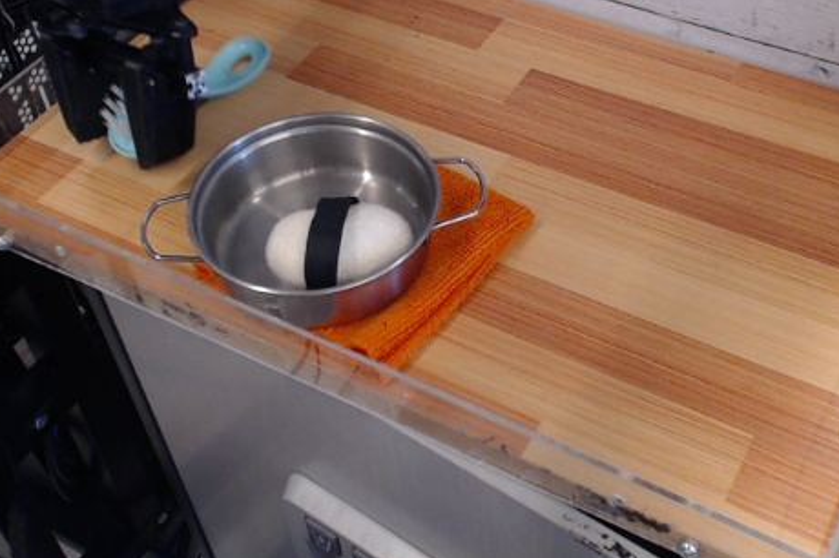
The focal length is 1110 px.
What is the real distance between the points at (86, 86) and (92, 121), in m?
0.017
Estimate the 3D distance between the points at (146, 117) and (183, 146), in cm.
3.2
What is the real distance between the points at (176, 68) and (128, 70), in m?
0.019
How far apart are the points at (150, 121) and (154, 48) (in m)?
0.030
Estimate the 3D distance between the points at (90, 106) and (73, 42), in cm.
3.1
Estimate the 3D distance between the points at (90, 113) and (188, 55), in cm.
7.2
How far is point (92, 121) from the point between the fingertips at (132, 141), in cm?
2.4
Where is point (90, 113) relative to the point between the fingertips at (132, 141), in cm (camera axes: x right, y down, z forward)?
-2.1, -1.3, 0.5
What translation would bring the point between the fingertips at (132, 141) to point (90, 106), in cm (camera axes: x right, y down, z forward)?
-2.0, -1.6, 0.4
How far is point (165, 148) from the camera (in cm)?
47.5
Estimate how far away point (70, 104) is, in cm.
49.0
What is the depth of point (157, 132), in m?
0.469
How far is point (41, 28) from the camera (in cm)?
48.1
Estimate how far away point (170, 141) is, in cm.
47.6
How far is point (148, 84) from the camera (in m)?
0.447
